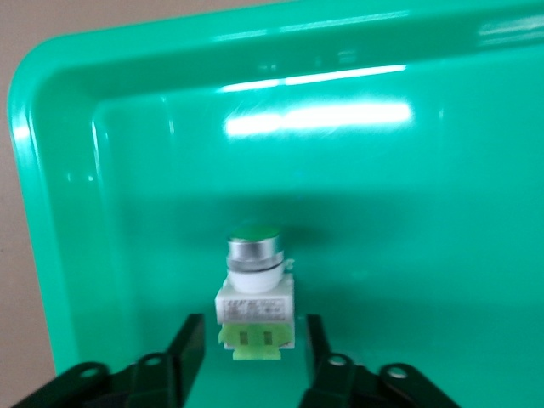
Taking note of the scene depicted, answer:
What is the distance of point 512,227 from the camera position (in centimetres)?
16.2

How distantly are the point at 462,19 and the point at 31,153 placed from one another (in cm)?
19.5

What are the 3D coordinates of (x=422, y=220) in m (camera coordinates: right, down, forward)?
(0.075, 0.007, 0.166)

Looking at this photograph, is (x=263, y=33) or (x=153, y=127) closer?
(x=263, y=33)

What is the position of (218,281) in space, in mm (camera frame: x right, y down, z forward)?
(-31, 41, 181)

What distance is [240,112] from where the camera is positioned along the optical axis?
0.540 feet

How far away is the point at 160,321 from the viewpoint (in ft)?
0.619

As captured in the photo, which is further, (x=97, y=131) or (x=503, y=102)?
(x=97, y=131)

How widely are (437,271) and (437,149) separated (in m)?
0.062

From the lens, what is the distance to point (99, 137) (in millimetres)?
174

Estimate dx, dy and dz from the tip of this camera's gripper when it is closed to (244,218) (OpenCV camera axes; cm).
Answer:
(-0.6, -5.6, 1.0)

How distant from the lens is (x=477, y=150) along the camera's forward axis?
0.158 meters

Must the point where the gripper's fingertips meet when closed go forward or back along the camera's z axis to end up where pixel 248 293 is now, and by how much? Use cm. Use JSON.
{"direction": "back", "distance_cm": 1.9}

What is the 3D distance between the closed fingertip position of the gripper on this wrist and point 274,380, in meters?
0.045

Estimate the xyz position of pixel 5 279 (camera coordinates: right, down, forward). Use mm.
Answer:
(-160, 43, 195)

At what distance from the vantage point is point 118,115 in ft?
0.559

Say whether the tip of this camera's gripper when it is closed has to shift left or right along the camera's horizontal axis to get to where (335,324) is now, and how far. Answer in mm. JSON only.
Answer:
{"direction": "right", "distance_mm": 43}

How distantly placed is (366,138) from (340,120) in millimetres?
16

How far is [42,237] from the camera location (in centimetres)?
16.0

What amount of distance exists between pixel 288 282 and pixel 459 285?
0.296 feet

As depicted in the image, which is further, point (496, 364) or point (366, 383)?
point (496, 364)

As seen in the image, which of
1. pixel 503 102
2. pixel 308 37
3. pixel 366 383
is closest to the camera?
pixel 366 383

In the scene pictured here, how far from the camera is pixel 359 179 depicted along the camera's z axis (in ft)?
0.542

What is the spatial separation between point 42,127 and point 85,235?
0.188 feet

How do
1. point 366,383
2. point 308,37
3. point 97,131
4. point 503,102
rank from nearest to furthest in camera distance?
point 366,383 → point 308,37 → point 503,102 → point 97,131

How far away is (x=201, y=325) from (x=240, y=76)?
11.9 centimetres

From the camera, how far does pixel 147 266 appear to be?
184 millimetres
